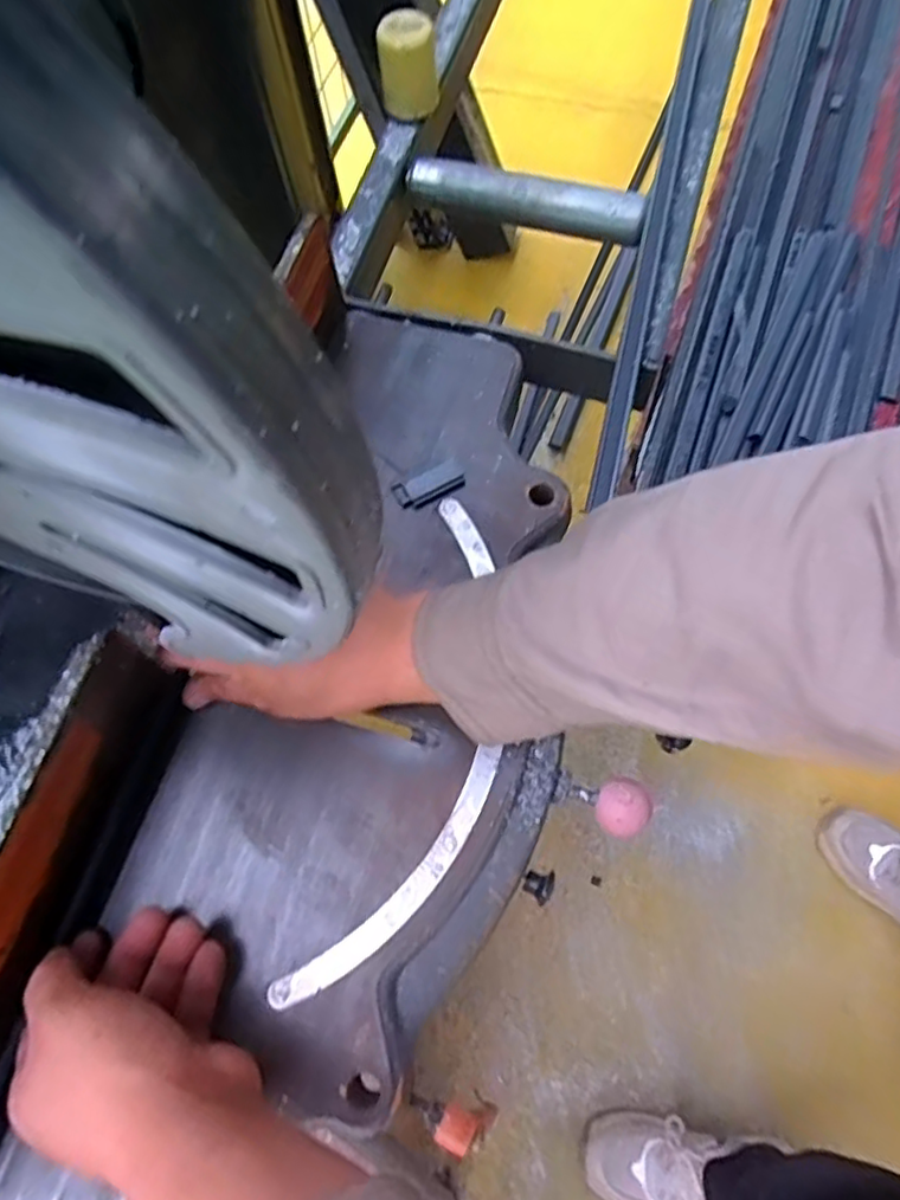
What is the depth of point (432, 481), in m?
0.463
